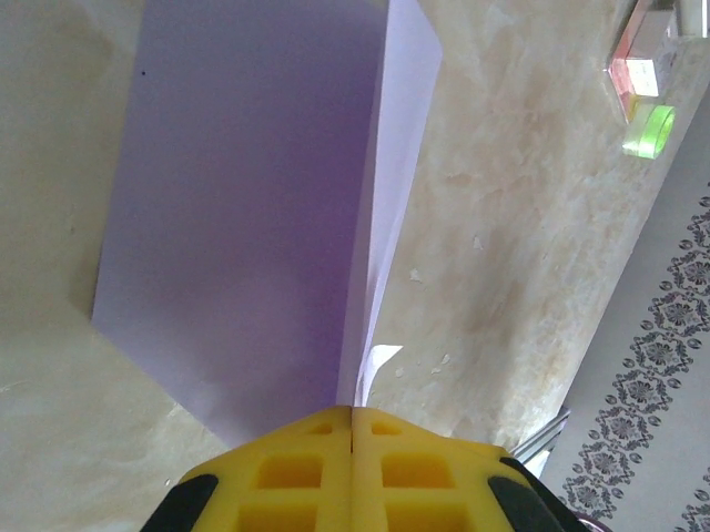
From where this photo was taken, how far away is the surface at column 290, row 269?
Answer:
That's 13.2 centimetres.
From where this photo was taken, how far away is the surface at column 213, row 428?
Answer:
That's 14.0 centimetres.
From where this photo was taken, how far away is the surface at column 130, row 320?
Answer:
That's 10.8 centimetres.
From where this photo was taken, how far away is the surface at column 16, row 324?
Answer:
That's 9.1 centimetres.
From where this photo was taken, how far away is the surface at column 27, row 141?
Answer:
That's 8.1 centimetres.
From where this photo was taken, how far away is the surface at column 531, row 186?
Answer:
That's 25.4 centimetres.
